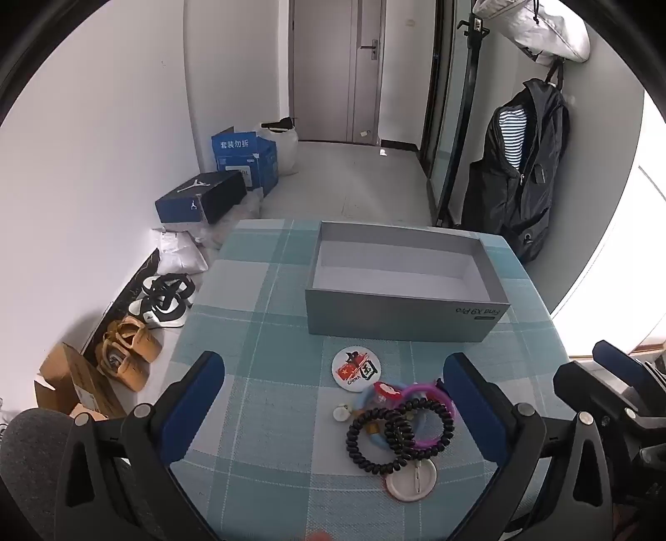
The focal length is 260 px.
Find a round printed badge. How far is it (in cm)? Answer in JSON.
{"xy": [358, 368], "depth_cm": 21.0}
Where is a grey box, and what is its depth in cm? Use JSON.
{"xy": [400, 287], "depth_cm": 28.0}
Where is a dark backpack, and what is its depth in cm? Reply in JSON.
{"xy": [516, 167], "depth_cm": 37.9}
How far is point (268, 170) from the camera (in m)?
1.286
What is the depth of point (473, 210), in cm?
54.3
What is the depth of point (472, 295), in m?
0.262
